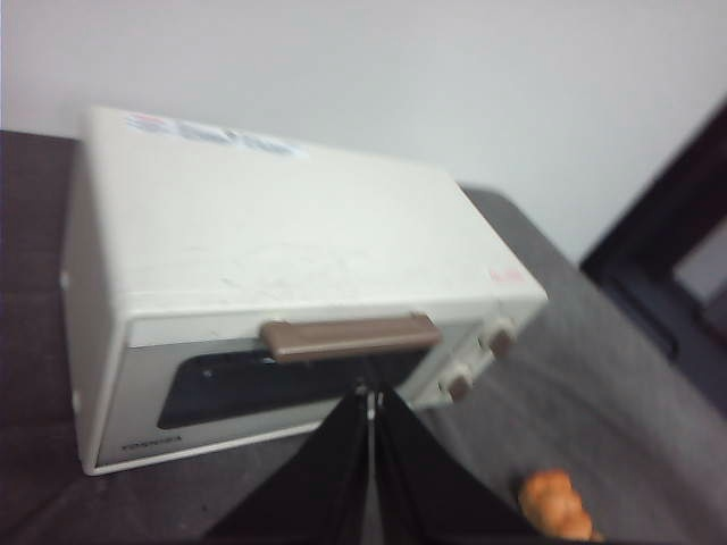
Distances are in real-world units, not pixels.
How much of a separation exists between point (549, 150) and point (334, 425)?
1.207 meters

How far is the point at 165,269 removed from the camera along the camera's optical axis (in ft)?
0.981

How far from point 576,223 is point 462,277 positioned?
47.62 inches

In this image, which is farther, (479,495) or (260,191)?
(260,191)

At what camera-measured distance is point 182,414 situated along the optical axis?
0.367m

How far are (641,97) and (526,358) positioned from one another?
0.782m

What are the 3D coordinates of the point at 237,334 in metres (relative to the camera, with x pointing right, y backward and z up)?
(-0.083, -0.319, -0.038)

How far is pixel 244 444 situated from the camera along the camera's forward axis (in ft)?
1.521

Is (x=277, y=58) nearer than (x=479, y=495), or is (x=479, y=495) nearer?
(x=479, y=495)

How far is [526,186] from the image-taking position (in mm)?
1259

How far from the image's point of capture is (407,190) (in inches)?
20.00

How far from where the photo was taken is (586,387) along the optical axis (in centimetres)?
76.3

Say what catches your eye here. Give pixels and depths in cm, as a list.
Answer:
- bread [553, 502]: 51.4 cm
- oven [284, 237]: 36.6 cm

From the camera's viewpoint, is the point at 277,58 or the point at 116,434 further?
the point at 277,58

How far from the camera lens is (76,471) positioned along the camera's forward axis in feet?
1.279

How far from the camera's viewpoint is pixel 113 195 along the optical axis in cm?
32.5

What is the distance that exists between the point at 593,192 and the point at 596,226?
18.9cm

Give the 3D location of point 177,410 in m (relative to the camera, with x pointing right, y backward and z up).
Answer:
(-0.134, -0.358, -0.095)
